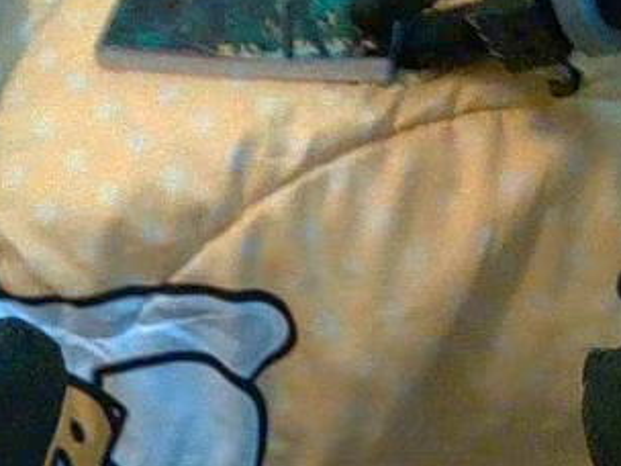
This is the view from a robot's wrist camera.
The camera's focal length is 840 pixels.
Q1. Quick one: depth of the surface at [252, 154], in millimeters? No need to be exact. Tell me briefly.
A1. Looks like 367 mm.

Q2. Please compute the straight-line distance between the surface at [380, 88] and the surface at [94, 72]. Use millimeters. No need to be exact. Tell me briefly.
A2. roughly 133 mm

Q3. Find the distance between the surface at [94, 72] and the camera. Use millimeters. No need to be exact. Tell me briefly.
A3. Close to 392 mm.

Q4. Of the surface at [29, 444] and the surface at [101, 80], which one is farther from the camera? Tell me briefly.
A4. The surface at [101, 80].

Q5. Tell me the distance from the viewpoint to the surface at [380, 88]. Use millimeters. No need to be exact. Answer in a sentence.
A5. It's roughly 379 mm from the lens.

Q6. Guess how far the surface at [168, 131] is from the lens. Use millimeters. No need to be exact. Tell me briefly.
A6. Approximately 372 mm.

